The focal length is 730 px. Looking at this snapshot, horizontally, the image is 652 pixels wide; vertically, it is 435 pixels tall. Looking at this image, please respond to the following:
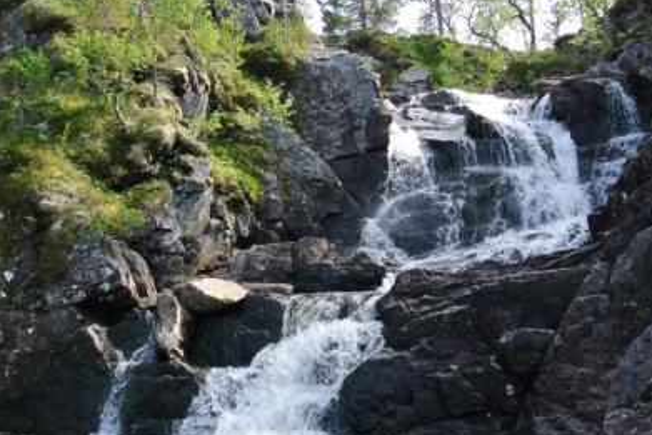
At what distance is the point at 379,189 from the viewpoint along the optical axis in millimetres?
31212

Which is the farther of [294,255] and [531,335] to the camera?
[294,255]

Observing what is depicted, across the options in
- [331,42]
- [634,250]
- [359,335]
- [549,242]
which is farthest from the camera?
[331,42]

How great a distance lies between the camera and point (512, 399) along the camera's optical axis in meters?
15.4

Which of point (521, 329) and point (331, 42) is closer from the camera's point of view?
point (521, 329)

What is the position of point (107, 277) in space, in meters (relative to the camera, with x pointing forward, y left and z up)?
(19.20, 5.81, -1.60)

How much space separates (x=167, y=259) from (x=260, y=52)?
57.6 ft

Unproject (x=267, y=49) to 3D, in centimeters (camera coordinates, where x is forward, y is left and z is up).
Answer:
(3676, 294, 846)

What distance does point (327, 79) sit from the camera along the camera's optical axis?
34984 millimetres

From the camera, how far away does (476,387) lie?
51.5 ft

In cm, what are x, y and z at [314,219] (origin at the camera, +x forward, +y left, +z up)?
(2941, 48, -7)

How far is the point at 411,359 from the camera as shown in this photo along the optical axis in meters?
16.7

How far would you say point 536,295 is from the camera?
16.7m

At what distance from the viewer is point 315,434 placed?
1678cm

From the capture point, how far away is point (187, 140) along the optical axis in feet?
81.8

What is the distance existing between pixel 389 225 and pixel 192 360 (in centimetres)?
1190

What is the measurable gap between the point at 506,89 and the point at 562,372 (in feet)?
126

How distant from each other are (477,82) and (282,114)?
2335cm

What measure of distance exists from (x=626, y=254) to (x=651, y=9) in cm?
1214

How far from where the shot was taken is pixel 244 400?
1793cm

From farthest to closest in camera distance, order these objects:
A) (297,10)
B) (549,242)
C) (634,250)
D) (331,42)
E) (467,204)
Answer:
(331,42) → (297,10) → (467,204) → (549,242) → (634,250)

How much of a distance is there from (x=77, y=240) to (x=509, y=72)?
3855 cm

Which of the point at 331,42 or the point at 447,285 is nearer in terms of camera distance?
the point at 447,285
